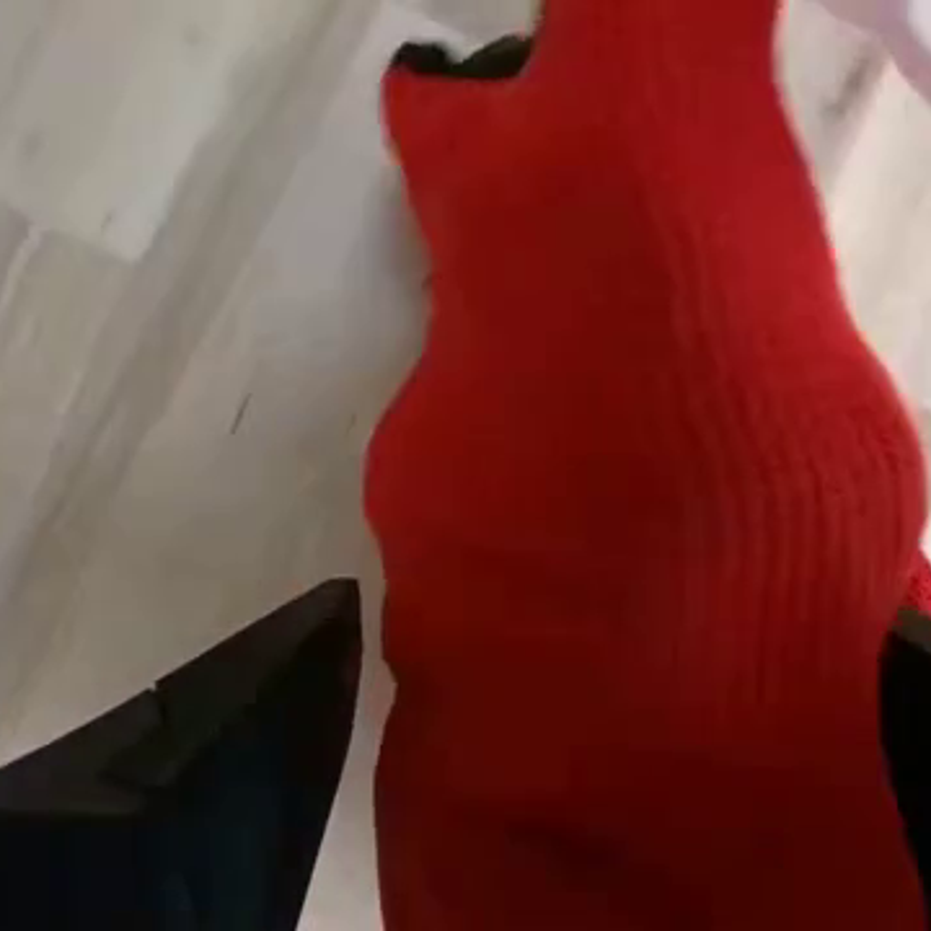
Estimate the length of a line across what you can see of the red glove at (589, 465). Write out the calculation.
Actual size ≈ 6.6 cm
Endpoints: (368, 465), (924, 465)
Apparent size = 924 - 368 = 556 px
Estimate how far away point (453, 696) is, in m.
0.096
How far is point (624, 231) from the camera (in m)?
0.088
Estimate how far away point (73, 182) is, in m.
0.111
